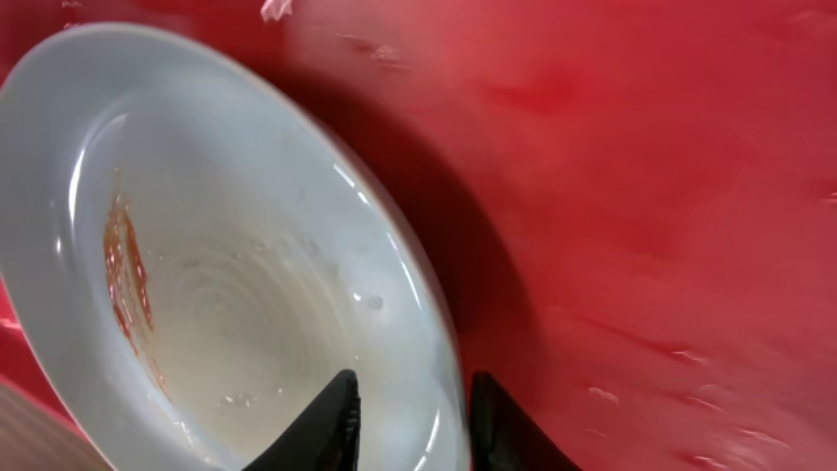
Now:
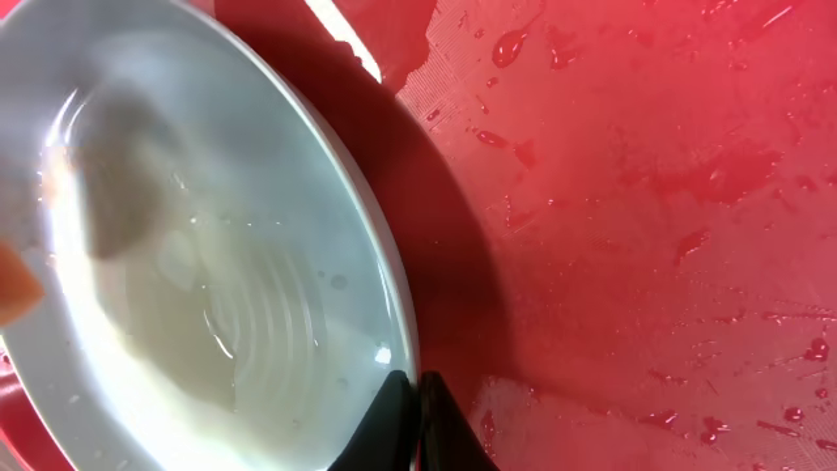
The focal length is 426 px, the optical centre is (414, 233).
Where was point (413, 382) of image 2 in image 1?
on the gripper
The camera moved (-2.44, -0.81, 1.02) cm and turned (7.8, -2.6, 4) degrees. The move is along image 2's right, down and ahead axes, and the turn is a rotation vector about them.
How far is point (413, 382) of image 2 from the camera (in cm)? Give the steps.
In image 1: it moves with the camera, so can't triangulate
Depth by eye ≈ 9.8 cm
